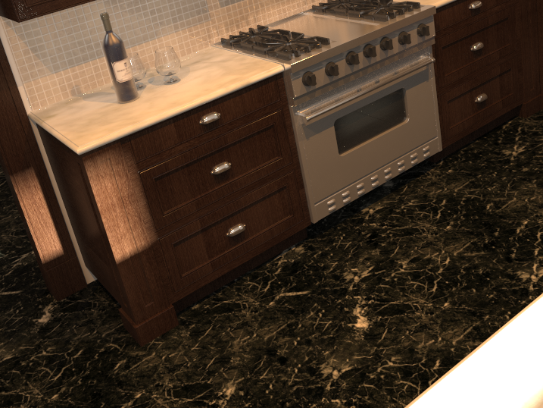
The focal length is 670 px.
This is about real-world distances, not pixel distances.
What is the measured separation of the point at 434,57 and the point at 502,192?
76cm

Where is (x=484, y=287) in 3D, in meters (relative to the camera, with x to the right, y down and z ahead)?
(0.86, 0.33, 2.75)

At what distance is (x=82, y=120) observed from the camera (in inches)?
106

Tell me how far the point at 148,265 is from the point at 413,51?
1.61 metres

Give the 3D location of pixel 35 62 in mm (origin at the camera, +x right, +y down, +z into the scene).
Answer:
(-1013, -604, 2845)

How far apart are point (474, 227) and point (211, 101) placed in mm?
1359

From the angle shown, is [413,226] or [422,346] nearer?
[422,346]

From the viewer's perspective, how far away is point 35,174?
9.87 feet

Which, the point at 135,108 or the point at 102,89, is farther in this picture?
the point at 102,89

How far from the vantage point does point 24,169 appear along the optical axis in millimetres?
2974

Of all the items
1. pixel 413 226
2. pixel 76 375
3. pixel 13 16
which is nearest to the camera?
pixel 13 16

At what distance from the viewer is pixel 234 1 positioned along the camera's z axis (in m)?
3.29

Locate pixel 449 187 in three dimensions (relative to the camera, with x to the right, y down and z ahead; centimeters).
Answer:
(92, -8, 346)

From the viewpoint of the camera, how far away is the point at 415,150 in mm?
3476

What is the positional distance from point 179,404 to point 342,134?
1.38 m

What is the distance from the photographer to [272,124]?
115 inches

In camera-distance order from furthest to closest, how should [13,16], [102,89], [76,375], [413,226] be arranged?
[413,226] > [102,89] > [76,375] > [13,16]

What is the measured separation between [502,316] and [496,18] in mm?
1776

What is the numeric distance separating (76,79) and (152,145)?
2.07 ft

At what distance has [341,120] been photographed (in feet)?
10.3

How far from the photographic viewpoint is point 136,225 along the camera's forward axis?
2683mm

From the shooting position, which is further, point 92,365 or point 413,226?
point 413,226

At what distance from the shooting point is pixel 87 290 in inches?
130
